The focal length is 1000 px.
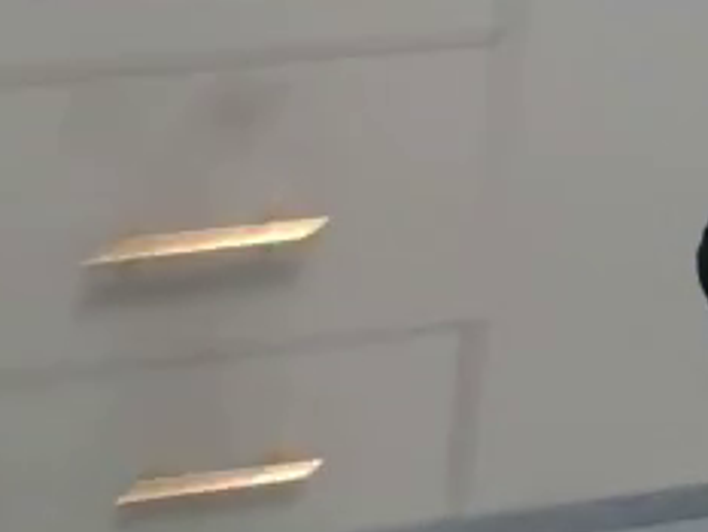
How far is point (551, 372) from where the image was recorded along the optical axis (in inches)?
34.37

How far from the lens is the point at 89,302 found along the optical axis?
0.71 metres

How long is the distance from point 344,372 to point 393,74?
10.15 inches

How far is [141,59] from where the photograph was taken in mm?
621

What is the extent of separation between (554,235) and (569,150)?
73 mm

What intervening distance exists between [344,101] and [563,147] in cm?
17.5

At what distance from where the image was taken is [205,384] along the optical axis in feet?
2.56

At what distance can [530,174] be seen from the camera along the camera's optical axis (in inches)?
29.59

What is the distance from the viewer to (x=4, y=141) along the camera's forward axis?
2.050 feet

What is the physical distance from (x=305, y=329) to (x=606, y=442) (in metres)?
0.34

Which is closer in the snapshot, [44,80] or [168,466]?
[44,80]

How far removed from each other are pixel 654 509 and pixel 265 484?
0.45 m

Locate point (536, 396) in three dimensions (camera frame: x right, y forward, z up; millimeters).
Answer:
(156, 886, -114)

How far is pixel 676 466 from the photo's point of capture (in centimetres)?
99.1

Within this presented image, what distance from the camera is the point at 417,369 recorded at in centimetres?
83.1

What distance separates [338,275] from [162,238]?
14.0cm

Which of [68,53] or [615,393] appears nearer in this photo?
[68,53]

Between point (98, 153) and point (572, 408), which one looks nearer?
point (98, 153)

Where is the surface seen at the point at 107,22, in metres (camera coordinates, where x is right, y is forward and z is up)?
(-0.154, 0.603, 0.151)

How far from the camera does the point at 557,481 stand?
0.96m

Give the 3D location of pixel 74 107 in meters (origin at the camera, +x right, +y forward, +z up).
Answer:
(-0.182, 0.626, 0.102)
